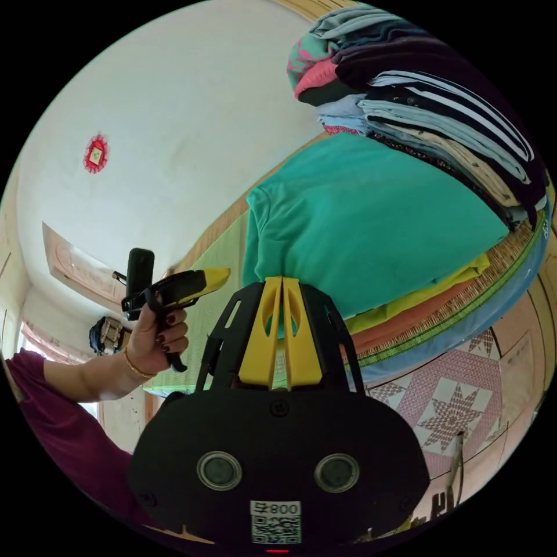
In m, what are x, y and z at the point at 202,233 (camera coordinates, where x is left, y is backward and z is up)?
(0.701, -1.318, 0.435)

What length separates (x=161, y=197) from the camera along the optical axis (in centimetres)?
97.5

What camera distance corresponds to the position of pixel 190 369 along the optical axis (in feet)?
1.866

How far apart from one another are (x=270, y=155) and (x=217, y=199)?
1.699 ft

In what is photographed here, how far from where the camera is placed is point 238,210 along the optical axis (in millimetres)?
1010

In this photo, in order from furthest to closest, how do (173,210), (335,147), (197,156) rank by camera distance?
1. (173,210)
2. (197,156)
3. (335,147)

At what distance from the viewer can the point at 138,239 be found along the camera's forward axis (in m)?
1.191

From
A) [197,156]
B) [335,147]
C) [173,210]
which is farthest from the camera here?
[173,210]

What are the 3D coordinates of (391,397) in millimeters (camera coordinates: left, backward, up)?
(-572, -593, -590)

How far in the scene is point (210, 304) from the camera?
713 mm

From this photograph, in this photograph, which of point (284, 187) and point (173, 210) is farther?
point (173, 210)

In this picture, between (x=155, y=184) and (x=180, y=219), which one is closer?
(x=155, y=184)

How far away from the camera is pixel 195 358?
1.923 feet

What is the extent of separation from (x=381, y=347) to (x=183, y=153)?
1403 millimetres

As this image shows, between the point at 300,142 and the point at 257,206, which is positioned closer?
the point at 257,206

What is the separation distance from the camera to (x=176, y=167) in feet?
2.762

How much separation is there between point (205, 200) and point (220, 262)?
0.653 meters

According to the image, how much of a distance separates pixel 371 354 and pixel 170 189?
148.3cm

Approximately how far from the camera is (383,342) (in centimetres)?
23.8

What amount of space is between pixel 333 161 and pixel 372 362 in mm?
388

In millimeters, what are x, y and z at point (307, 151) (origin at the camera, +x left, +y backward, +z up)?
(-66, -326, 325)

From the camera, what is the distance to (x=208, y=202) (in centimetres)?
111.2

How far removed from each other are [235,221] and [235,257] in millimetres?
345
